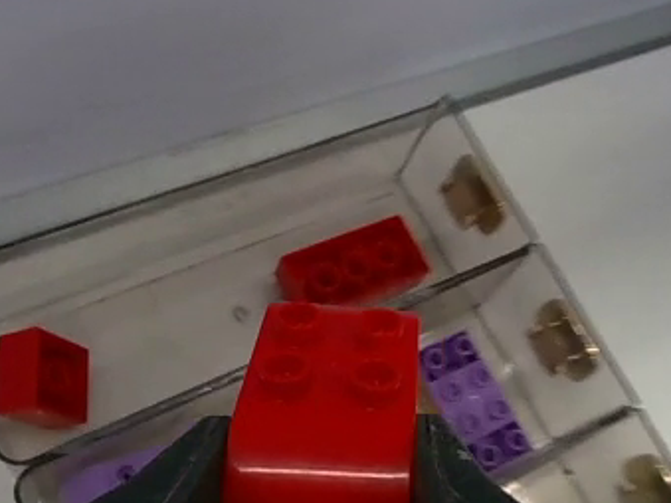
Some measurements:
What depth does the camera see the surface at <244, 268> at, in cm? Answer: Approximately 36.0 centimetres
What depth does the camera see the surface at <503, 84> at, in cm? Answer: Approximately 46.0 centimetres
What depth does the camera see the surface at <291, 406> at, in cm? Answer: Approximately 12.9 centimetres
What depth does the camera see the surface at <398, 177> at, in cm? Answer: Approximately 40.4 centimetres
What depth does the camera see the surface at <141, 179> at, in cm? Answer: Approximately 36.9 centimetres
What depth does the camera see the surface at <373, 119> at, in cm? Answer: Approximately 42.2 centimetres
